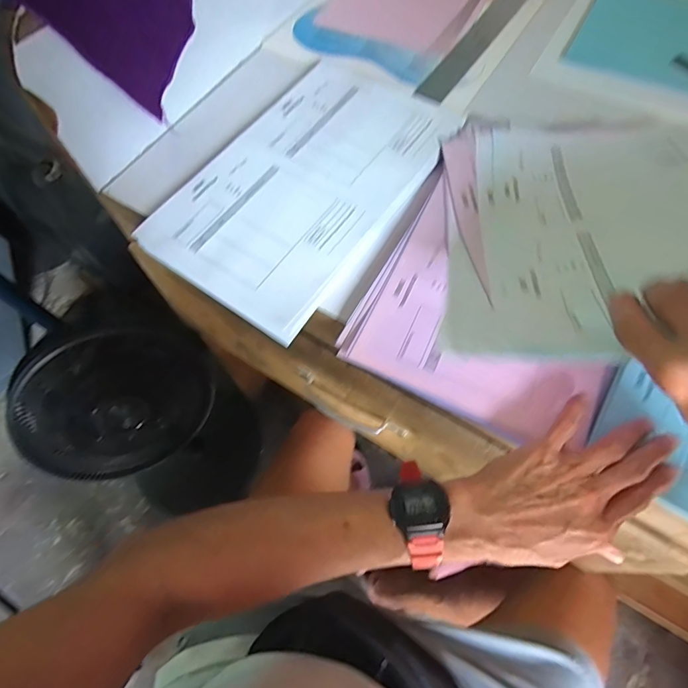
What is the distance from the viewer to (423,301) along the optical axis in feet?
1.436

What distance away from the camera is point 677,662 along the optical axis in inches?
38.37

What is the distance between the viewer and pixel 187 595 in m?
0.275

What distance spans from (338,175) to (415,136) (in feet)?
0.360

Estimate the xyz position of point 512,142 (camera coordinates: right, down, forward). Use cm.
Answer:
(19.5, -23.4, 51.7)

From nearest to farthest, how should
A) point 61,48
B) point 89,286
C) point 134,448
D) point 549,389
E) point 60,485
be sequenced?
point 549,389, point 61,48, point 134,448, point 60,485, point 89,286

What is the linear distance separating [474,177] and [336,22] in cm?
37.5

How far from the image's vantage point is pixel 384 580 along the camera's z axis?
102.5cm

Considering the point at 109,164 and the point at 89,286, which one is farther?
the point at 89,286

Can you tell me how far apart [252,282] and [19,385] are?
434mm

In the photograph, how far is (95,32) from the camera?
448 mm

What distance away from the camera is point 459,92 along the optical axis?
59.9cm

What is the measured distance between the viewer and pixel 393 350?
16.34 inches

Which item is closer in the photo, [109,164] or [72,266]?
[109,164]

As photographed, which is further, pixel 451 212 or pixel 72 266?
pixel 72 266

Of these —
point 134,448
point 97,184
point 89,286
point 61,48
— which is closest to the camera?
point 61,48

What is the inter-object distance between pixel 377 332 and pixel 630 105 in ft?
1.601

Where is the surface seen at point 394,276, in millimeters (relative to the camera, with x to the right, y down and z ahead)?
(51, -68, 451)

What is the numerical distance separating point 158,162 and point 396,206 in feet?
1.084

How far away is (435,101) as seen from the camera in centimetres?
59.0

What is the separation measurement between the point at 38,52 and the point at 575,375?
0.574 metres

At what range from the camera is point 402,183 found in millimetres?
507

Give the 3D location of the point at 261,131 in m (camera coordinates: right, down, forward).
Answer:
(-0.102, -0.262, 0.551)
